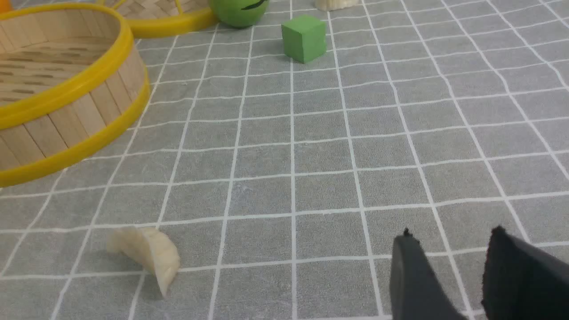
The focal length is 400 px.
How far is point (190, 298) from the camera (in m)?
0.243
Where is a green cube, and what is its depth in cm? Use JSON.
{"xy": [303, 29], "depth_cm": 41.6}
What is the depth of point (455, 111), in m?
0.352
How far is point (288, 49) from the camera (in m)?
0.441
